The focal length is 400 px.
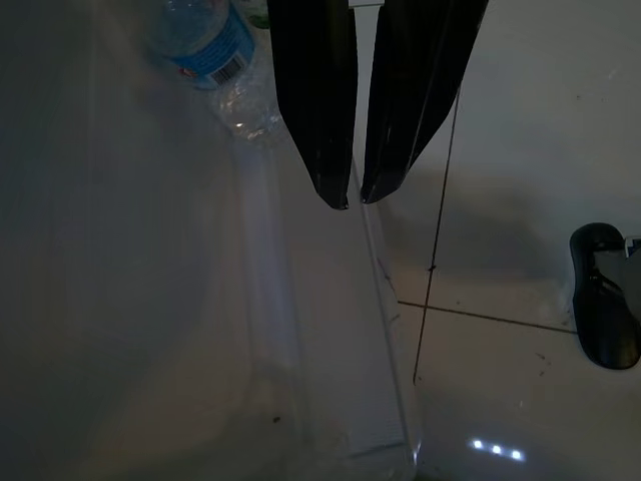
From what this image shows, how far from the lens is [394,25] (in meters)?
0.066

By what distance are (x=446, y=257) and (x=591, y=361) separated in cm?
24.8

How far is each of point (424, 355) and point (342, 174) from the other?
57.6 centimetres

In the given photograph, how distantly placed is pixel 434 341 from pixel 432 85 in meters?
0.591

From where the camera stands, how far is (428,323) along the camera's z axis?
621 millimetres

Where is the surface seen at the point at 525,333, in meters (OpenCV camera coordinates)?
(0.307, 0.129, 0.592)

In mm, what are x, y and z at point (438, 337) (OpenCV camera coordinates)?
(182, 139, 614)

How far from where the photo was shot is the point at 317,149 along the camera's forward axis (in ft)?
0.266

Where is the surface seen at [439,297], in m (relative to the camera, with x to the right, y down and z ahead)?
(0.187, 0.079, 0.627)

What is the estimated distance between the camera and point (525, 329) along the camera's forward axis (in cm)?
59.2

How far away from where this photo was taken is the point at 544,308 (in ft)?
1.934

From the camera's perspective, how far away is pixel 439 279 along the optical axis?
631 mm

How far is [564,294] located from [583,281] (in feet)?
0.105

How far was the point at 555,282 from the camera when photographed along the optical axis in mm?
590

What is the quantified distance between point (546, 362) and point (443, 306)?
0.165 metres

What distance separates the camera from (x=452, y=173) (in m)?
0.640

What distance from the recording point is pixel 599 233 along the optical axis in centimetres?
56.0
